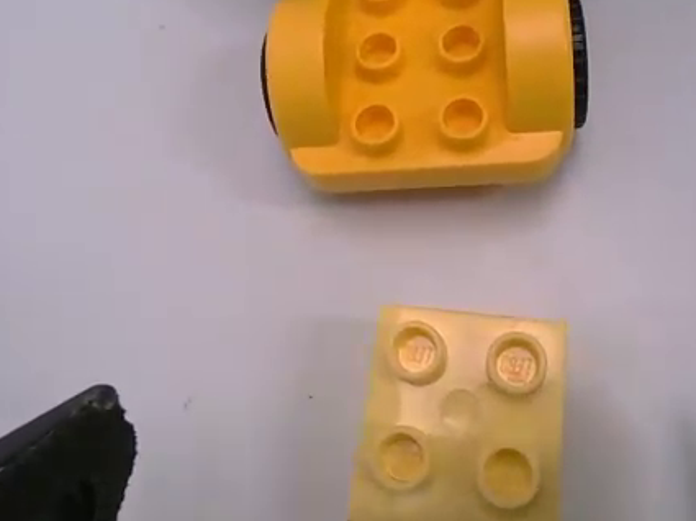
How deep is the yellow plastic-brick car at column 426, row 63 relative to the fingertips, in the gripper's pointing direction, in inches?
Roughly 2.1 inches.
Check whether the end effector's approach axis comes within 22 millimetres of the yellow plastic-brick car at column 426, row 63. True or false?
False.
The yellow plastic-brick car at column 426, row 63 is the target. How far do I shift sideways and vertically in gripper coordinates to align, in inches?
0.1 inches to the right; 1.6 inches up.
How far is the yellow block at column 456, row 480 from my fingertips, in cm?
Roughly 1.1 centimetres.
